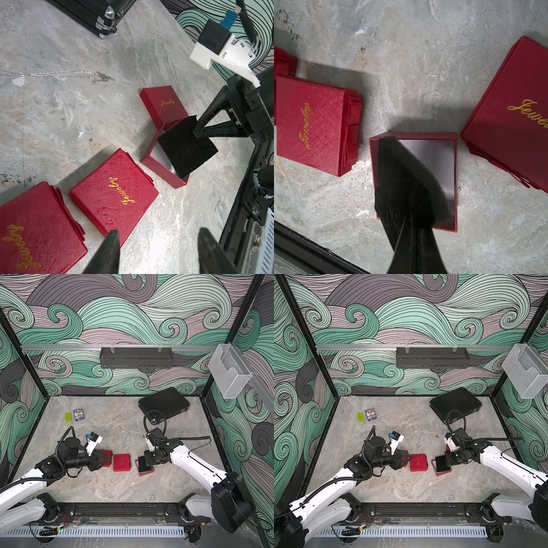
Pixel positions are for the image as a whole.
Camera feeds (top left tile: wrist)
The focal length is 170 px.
How far must the jaws travel forward to reach the level of the large closed jewelry box at column 8, row 237, in centimetres? A rough figure will do.
Answer: 4
Up-down offset from the TCP line to the large closed jewelry box at column 8, row 237, per the wrist camera, in centimetres? A rough figure will do. Positive means down.
Answer: 6
Along the approach axis only, how far from the fingertips to the small closed jewelry box at column 113, row 192, in centimetres? A rough figure will do.
Answer: 10
